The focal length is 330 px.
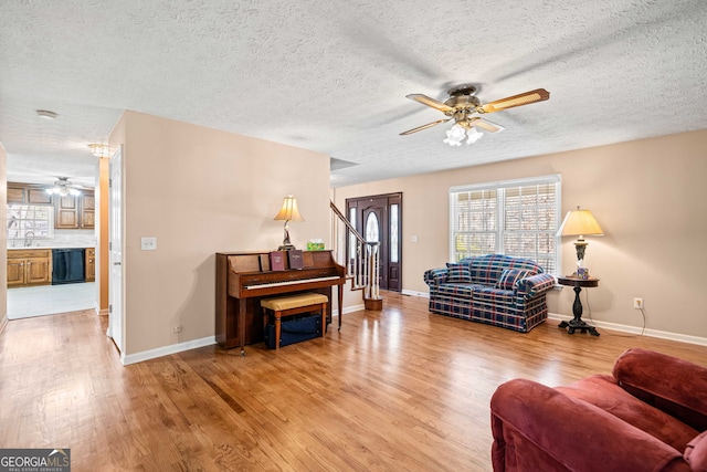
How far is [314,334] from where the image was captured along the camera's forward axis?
3.88m

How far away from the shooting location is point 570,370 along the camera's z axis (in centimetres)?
299

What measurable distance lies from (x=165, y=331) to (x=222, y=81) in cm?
248

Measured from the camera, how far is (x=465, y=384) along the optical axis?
2734 mm

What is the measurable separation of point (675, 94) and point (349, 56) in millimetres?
2763

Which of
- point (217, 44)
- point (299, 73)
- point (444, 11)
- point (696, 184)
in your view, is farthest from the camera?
point (696, 184)

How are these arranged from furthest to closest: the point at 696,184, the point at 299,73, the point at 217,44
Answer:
1. the point at 696,184
2. the point at 299,73
3. the point at 217,44

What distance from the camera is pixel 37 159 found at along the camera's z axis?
206 inches

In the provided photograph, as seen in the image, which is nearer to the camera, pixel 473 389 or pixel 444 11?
pixel 444 11

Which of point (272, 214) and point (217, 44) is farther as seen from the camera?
point (272, 214)

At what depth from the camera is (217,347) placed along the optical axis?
3578 mm

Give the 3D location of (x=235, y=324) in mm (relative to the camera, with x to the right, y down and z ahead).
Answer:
(-1281, 962, 3609)

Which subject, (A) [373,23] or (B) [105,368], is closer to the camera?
(A) [373,23]

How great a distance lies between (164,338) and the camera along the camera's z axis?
336 centimetres

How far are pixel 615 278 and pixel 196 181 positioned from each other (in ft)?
17.3

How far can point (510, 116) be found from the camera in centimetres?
329

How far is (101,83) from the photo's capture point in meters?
2.58

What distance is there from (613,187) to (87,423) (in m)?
5.83

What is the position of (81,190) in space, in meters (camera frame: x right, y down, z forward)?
(-6.58, -1.10, 8.02)

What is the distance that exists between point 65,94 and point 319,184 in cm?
281

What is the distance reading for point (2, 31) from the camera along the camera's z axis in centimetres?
190

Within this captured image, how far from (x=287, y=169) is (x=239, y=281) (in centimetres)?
172

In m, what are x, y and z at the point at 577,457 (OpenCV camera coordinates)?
(0.69, 0.68, 1.02)
